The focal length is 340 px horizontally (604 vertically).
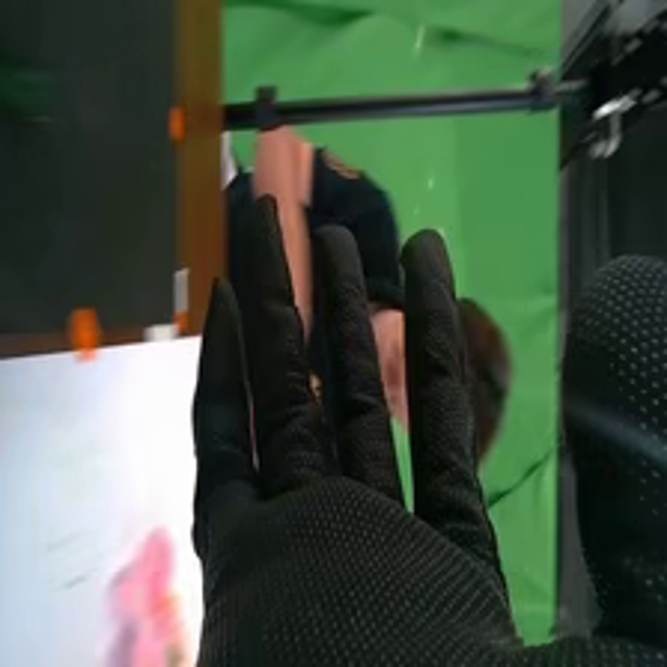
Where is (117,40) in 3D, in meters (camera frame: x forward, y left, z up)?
(0.255, 0.168, 0.125)

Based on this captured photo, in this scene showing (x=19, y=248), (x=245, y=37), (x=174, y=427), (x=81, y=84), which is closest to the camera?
(x=19, y=248)

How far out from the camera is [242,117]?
1.576 ft

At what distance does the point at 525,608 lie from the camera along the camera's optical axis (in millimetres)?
1356

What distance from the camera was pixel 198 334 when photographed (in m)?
0.380

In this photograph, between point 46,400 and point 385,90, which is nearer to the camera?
point 46,400

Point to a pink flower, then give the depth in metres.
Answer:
[144, 597], 0.279 metres

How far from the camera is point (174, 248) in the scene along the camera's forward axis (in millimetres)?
333

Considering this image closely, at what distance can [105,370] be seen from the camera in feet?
0.779

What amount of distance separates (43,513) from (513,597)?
1571 mm

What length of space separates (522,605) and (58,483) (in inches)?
62.56

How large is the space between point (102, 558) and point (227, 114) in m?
0.363

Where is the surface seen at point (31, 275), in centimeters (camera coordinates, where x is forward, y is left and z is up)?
(18.5, 16.9, 1.7)

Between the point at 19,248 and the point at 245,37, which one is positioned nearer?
the point at 19,248

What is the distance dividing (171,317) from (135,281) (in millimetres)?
56

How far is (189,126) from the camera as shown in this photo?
36.6cm

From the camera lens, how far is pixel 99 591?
0.757 feet

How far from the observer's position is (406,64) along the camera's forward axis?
1406mm
